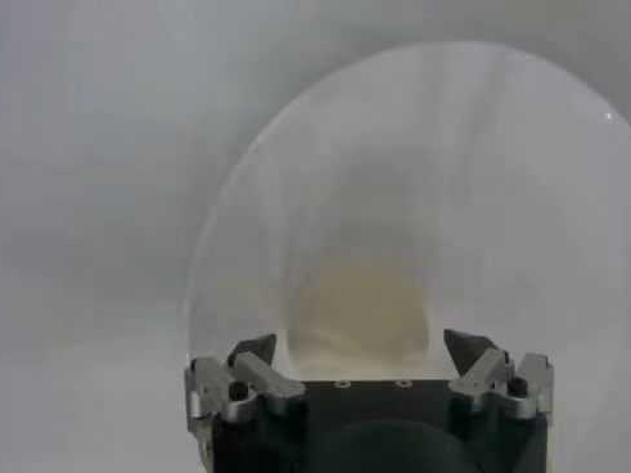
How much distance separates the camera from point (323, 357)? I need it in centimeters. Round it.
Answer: 26
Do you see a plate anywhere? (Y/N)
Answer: Y
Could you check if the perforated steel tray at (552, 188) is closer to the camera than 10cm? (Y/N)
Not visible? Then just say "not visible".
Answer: not visible
